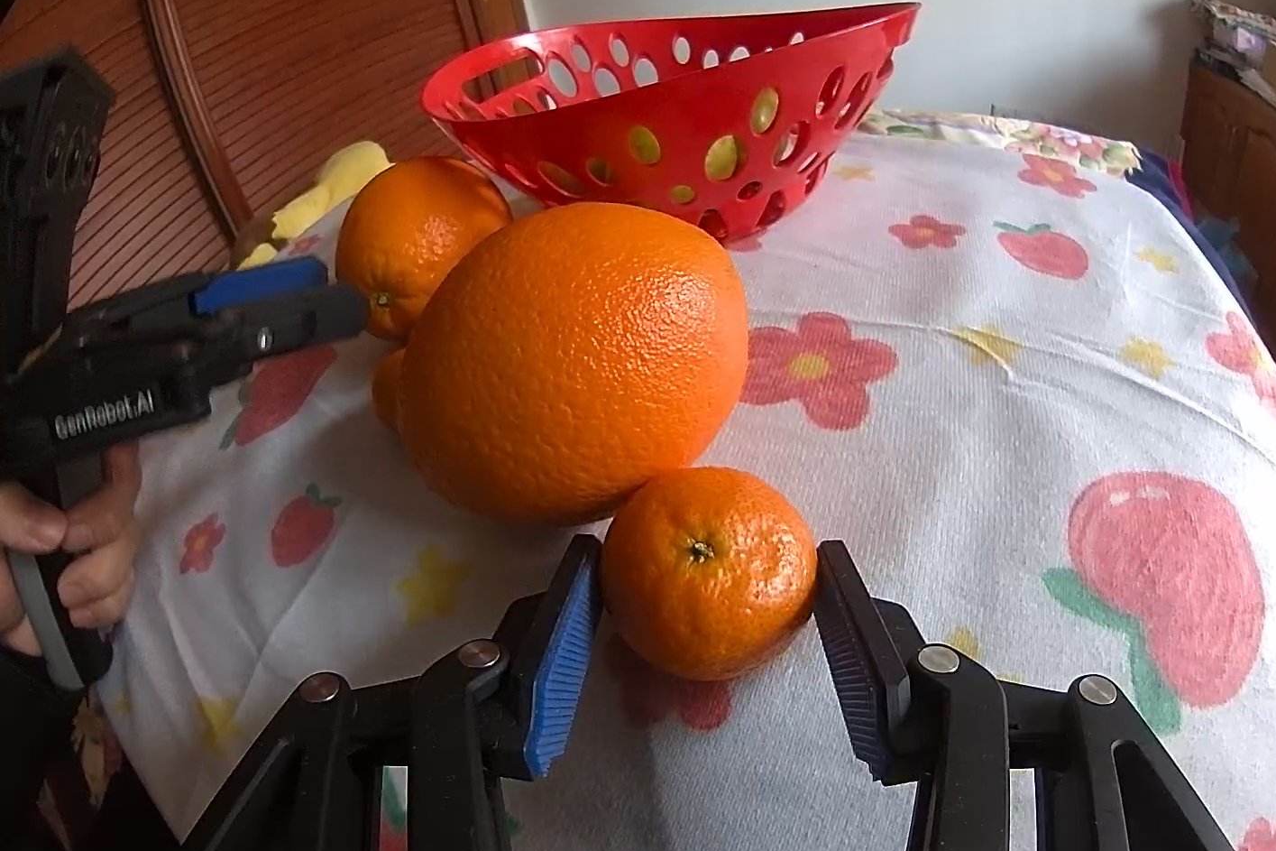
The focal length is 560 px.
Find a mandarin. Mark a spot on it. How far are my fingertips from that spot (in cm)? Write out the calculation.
Where the fingertips would meet: at (711, 557), depth ≈ 12.9 cm
Mandarin: at (709, 571), depth ≈ 9.6 cm
Ahead = object depth - fingertip depth = 9.6 - 12.9 = -3.3 cm
Right of the fingertips ≈ -0.1 cm
Down from the fingertips ≈ -0.7 cm
Straight-line distance = √(ahead² + right² + down²) = √((-3.3)² + (-0.1)² + (-0.7)²) = 3.4 cm
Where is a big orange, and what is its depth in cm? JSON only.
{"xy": [578, 359], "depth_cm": 10.7}
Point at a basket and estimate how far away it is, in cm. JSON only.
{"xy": [686, 124], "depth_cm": 16.4}
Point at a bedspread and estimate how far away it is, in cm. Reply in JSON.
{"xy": [993, 368], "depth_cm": 17.1}
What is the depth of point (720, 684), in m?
0.12
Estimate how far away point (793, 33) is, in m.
0.29
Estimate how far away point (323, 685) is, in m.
0.06
